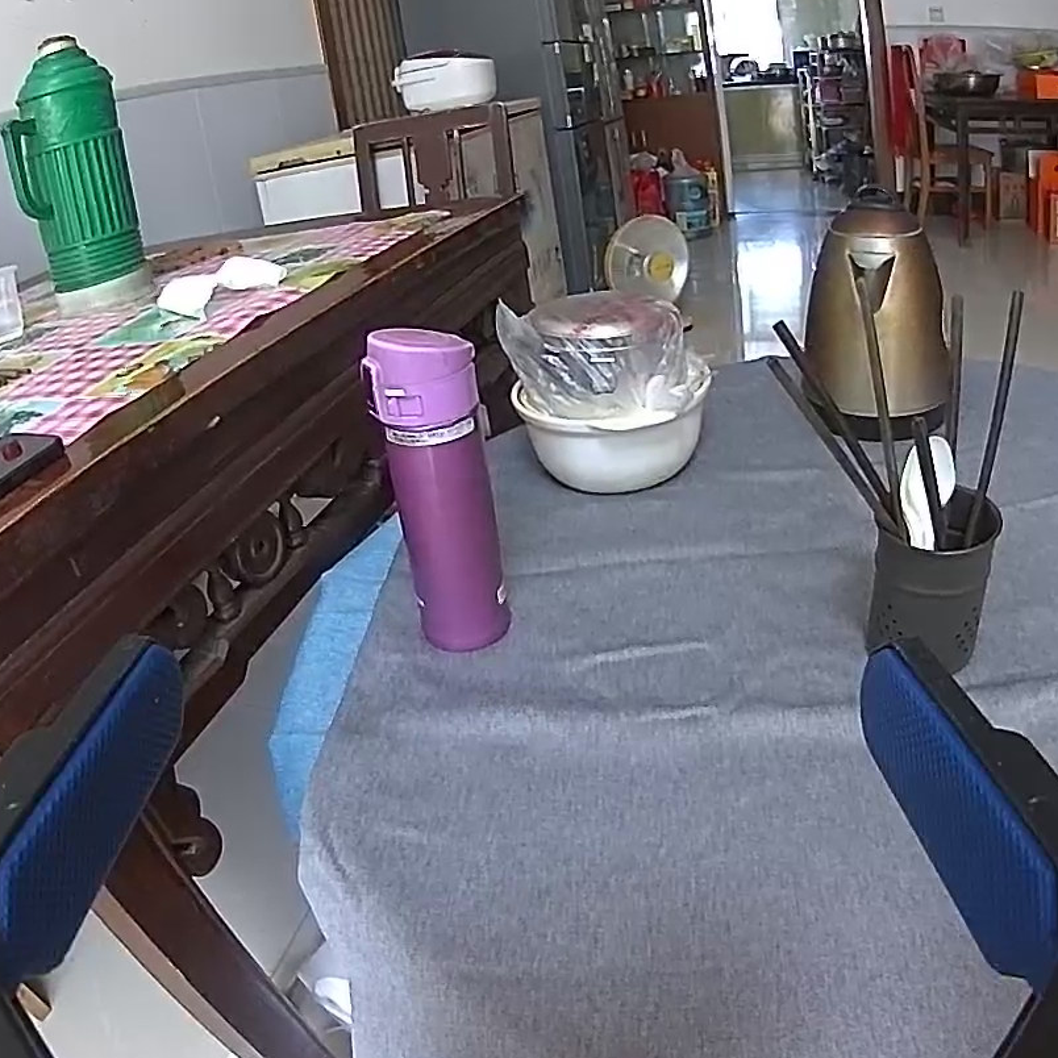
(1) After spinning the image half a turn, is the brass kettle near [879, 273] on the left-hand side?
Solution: yes
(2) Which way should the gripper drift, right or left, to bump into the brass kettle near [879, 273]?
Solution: right
